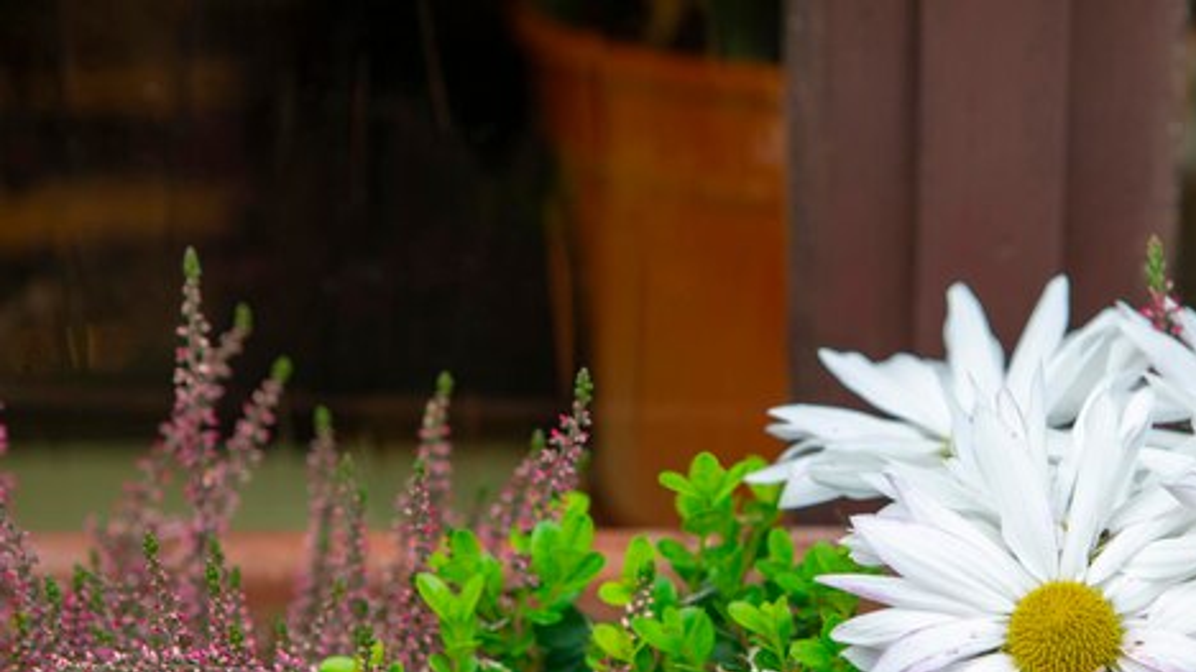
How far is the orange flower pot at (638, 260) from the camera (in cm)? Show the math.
Opposite edges: (583, 29), (661, 525)
Real size ≈ 19.4 cm
Apparent size = sqrt((661 - 583)^2 + (525 - 29)^2) = 502 px
Focal length ≈ 3780 px
Depth = focal length * real size / apparent size = 3780 * 19.4 / 502 = 146.1 cm
